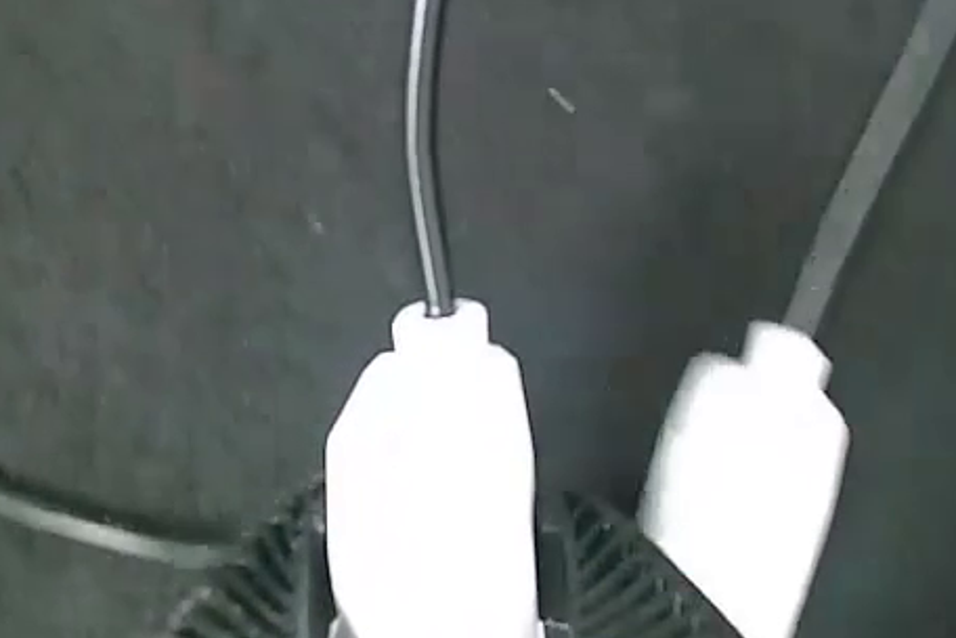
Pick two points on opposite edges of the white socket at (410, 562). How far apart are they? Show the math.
Actual size ≈ 2.5 cm
Opposite edges: (328, 562), (535, 562)
Size in the image = 535 − 328 = 207 px
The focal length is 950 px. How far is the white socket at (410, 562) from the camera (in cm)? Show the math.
Distance from the camera = focal length × actual size ÷ size in the image = 950 × 2.5 ÷ 207 = 11.5 cm
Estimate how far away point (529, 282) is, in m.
0.164
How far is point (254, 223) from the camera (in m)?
0.163
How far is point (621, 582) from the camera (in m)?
0.107
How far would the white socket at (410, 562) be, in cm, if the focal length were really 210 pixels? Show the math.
Distance from the camera = focal length × actual size ÷ size in the image = 210 × 2.5 ÷ 207 = 2.5 cm
